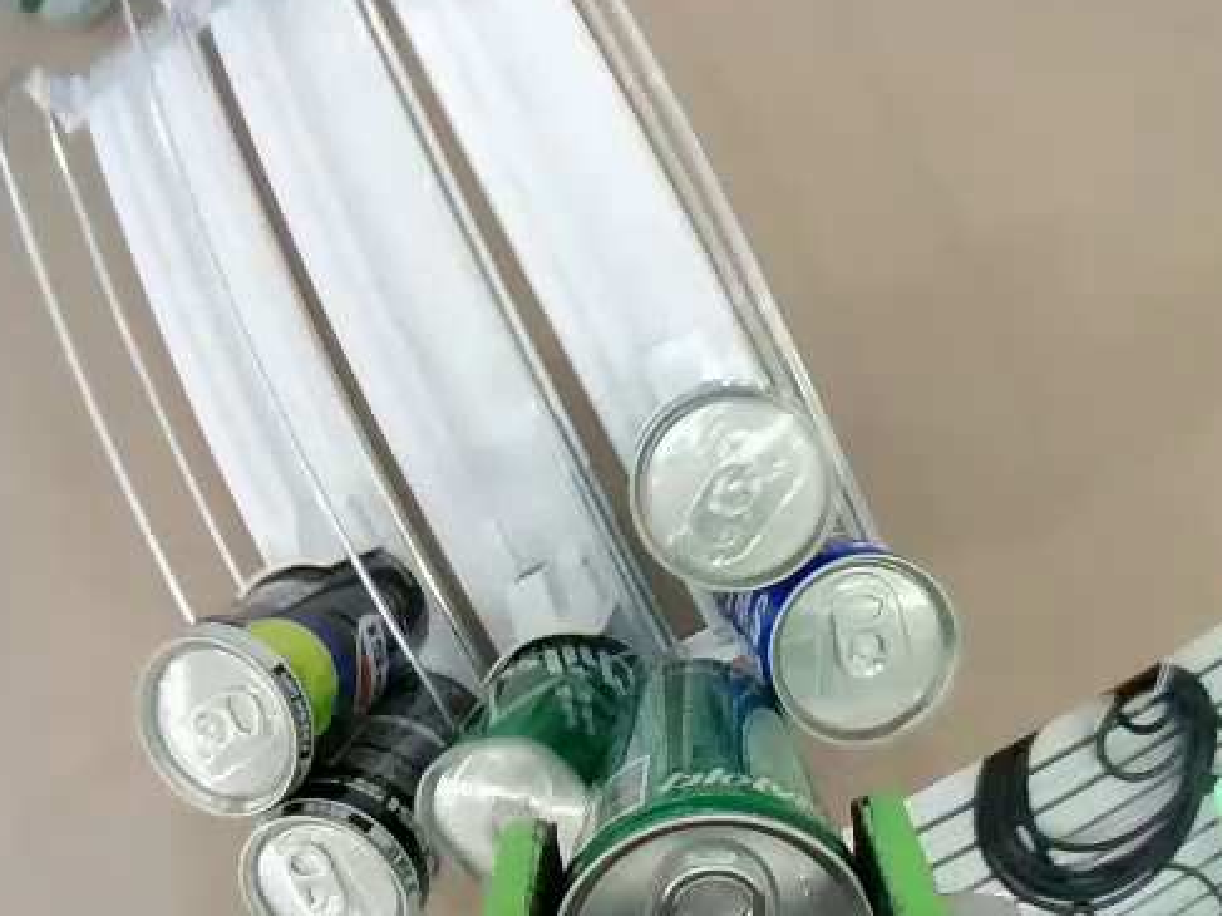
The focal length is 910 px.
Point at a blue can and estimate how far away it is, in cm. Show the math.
Location: (851, 643)
Edges: (774, 687), (936, 583)
Size in pixels = √((936 - 774)² + (687 - 583)²) = 193 px
Real size ≈ 5.0 cm
Depth = focal length × real size / size in pixels = 910 × 5.0 / 193 = 23.6 cm
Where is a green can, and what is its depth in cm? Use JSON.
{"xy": [528, 756], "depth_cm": 23.4}
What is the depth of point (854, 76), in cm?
32.7
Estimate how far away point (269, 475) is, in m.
0.342
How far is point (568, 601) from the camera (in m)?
0.358
